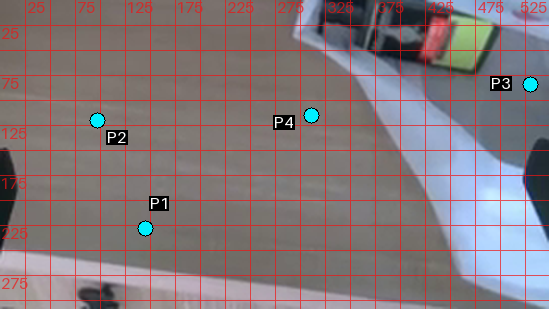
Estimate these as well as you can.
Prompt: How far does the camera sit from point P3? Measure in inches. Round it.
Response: 20

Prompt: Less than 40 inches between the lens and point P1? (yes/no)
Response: Yes

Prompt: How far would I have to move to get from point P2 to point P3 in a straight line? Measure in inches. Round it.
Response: 12

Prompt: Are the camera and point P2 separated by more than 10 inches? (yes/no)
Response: Yes

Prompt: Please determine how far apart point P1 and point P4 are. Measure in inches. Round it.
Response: 6

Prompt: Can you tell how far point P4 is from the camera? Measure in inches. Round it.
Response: 19

